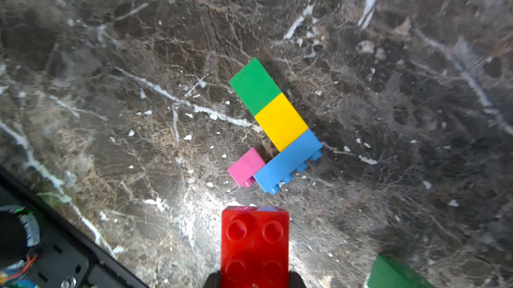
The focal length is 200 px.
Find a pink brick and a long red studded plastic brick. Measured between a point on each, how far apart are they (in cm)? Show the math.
Pink brick: at (251, 162), depth: about 18.3 cm
Long red studded plastic brick: at (255, 236), depth: about 8.6 cm
Offset in the image plane: about 3.2 cm
Depth offset = 18.3 - 8.6 = 9.7 cm
Distance = sqrt(offset in the image plane^2 + depth offset^2) = sqrt(3.2^2 + 9.7^2) = 10.2 cm
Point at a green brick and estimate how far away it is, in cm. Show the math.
Position in the image: (253, 84)
Opposite edges: (241, 69), (267, 103)
Size in pixels = sqrt((267 - 241)^2 + (103 - 69)^2) = 43 px
True size: about 3.7 cm
Distance from the camera = focal length * true size / size in pixels = 200 * 3.7 / 43 = 17.2 cm
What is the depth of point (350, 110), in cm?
19.8
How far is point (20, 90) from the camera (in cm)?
24.8
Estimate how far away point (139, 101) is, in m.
0.228
